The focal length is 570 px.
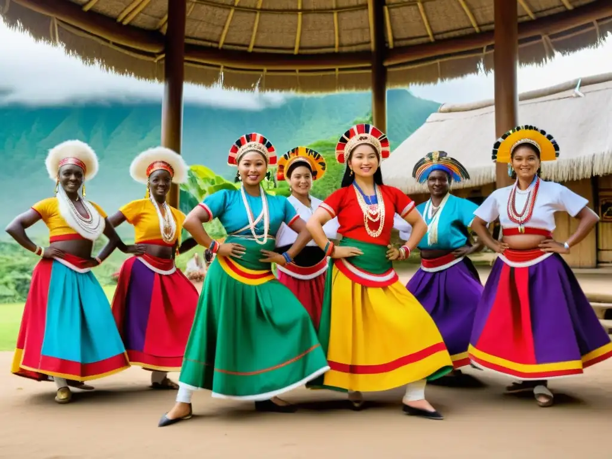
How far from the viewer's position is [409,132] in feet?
95.5

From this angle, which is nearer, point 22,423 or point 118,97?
point 22,423

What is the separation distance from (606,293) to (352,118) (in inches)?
917

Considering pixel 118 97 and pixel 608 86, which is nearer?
pixel 608 86

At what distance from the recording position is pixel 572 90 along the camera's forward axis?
10344mm

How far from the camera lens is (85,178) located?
3.77 meters

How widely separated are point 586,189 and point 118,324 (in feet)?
25.8

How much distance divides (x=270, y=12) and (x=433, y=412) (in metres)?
5.96

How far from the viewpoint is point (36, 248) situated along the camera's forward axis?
11.5 feet

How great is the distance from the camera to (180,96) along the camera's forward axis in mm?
6035

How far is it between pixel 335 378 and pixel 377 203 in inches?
37.9

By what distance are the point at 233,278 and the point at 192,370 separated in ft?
1.67

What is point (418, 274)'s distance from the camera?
398 cm

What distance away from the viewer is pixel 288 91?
8.38 meters

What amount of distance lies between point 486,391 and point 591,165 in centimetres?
582

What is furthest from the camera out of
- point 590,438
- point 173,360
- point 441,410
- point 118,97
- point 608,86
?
point 118,97

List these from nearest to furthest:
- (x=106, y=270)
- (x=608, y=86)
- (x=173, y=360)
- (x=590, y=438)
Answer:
(x=590, y=438), (x=173, y=360), (x=608, y=86), (x=106, y=270)

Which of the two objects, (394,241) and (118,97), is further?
(118,97)

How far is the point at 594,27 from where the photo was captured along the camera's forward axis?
22.9 feet

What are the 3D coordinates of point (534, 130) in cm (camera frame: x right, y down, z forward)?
(137, -59, 345)

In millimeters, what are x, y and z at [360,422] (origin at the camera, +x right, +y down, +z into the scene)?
(273, 962, 2867)

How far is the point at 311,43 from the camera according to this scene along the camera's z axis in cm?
771

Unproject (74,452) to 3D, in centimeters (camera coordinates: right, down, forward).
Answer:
(-97, 94, 241)
